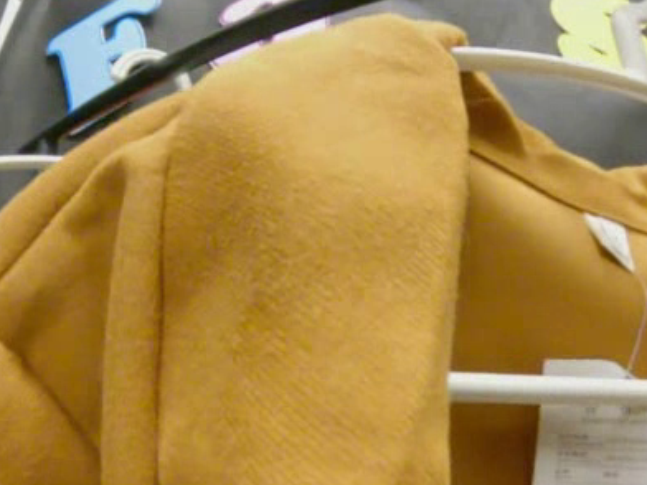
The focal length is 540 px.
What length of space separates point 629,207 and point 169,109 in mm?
130

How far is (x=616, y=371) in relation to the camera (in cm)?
11.9

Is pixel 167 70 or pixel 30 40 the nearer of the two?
pixel 167 70

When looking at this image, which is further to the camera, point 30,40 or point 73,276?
point 30,40

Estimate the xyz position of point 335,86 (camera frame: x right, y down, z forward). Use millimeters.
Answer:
(3, -34, 99)

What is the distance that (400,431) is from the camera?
0.224 ft

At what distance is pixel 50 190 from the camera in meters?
0.105

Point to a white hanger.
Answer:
[632, 390]

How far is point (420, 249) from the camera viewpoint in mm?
82

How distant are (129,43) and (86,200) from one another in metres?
0.904

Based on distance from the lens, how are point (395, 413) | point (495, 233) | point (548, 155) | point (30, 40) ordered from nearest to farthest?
point (395, 413)
point (495, 233)
point (548, 155)
point (30, 40)

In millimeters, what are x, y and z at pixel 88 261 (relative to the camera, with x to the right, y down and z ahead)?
(-46, 2, 99)

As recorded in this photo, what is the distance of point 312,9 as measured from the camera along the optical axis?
0.212 meters

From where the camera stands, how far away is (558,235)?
127 millimetres

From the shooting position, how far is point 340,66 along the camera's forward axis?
0.103m

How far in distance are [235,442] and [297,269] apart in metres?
0.030

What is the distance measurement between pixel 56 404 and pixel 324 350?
66 mm

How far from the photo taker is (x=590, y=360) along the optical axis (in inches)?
4.70

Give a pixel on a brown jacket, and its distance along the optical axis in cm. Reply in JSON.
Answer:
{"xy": [286, 319], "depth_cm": 7.7}
